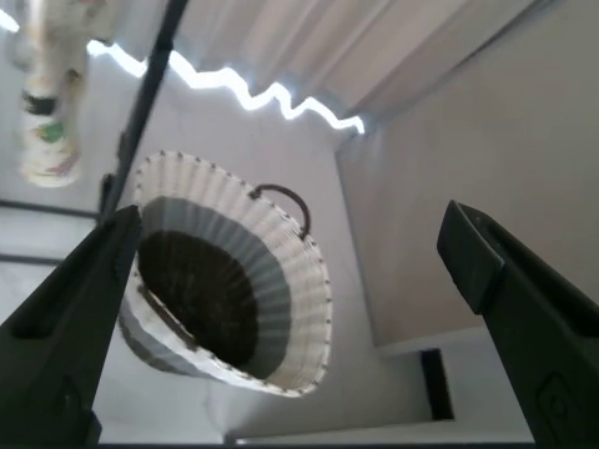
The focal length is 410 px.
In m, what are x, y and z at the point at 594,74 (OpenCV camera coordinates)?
(0.717, -0.368, 1.046)

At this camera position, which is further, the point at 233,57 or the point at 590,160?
the point at 233,57

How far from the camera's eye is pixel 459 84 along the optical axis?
1335mm

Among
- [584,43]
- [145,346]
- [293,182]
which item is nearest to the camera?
[145,346]

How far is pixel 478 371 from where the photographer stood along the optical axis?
127.4cm

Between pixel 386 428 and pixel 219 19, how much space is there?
1.35m

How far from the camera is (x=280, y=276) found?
3.115ft

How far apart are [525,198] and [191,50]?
1.08 metres

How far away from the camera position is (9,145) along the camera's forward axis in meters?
1.01

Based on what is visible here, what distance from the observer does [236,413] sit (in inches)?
42.45

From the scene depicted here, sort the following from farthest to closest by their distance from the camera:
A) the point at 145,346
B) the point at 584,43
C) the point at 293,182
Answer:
the point at 293,182, the point at 584,43, the point at 145,346

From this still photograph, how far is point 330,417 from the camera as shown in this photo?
4.012ft

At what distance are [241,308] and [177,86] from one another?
2.528ft

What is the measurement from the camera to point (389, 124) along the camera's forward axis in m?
1.52

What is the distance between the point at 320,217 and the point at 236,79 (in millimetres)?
577

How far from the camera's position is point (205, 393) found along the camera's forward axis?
3.445 ft

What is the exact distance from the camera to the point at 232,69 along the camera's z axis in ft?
4.51

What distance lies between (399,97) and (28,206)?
1261mm

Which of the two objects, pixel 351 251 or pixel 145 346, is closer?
pixel 145 346

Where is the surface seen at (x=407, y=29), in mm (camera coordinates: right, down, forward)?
(323, -590, 1246)

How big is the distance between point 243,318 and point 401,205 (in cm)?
68.6

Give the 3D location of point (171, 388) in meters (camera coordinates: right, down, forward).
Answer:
(-0.331, 0.424, 1.012)

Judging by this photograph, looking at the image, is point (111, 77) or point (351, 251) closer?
point (111, 77)
